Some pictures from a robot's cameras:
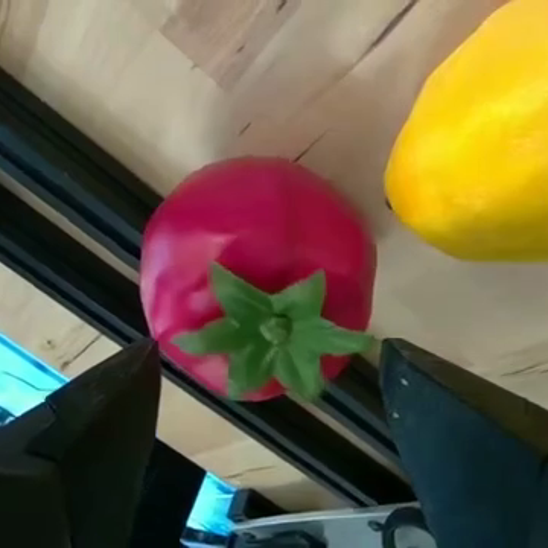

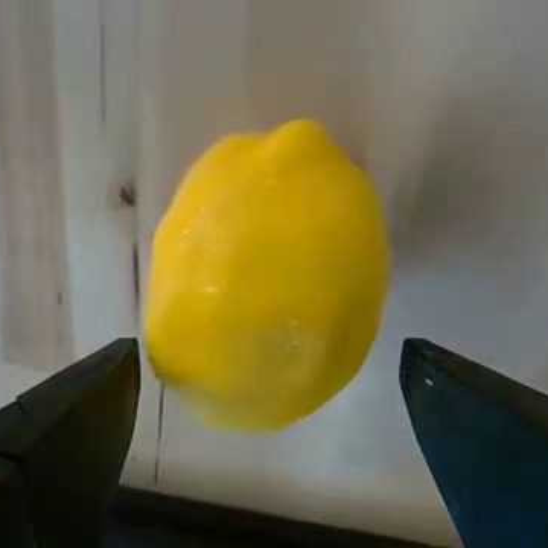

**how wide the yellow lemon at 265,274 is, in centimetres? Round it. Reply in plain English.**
It's about 5cm across.

